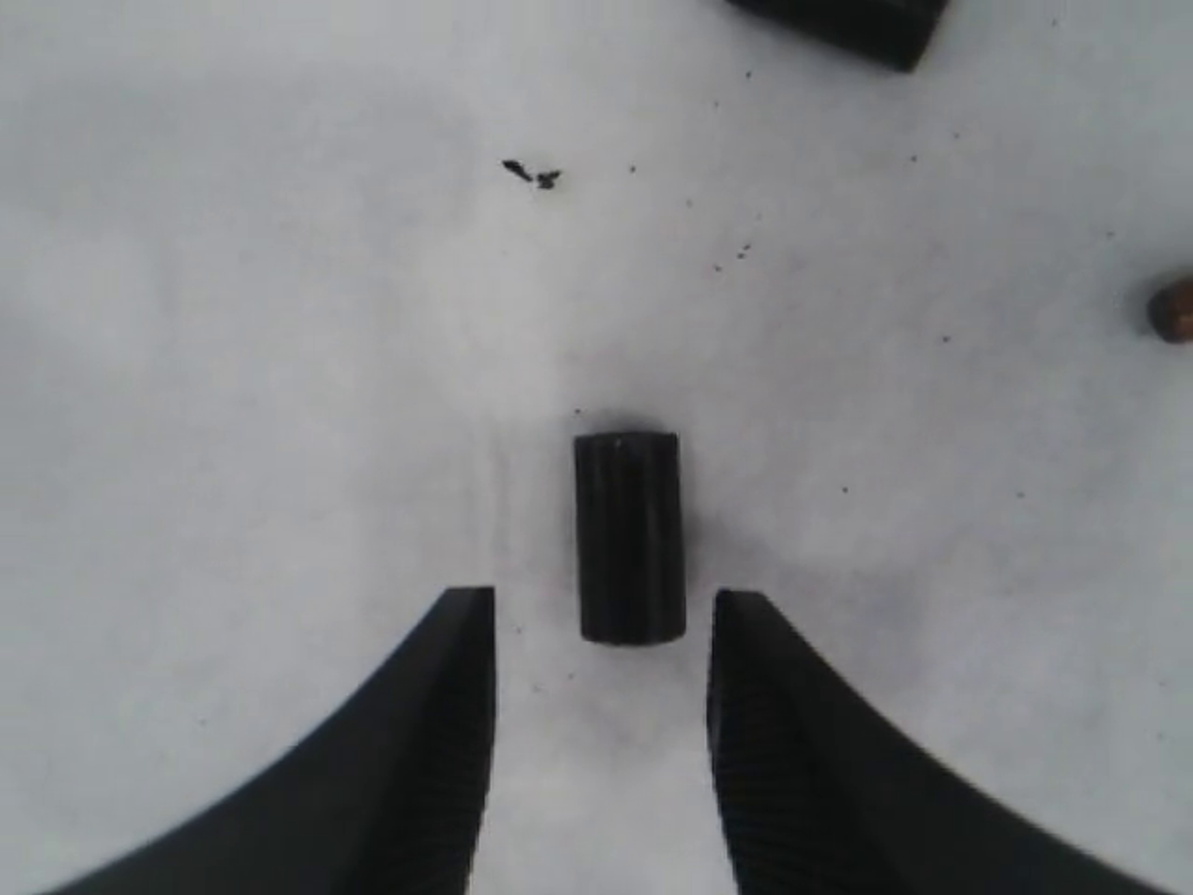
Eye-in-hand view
A gripper closing on the black sleeve needs an opening of about 1.8 cm.
The real-world length of the black sleeve comes to approximately 3.4 cm.
Measured from the camera, the closer of the white cloth and the black sleeve is the black sleeve.
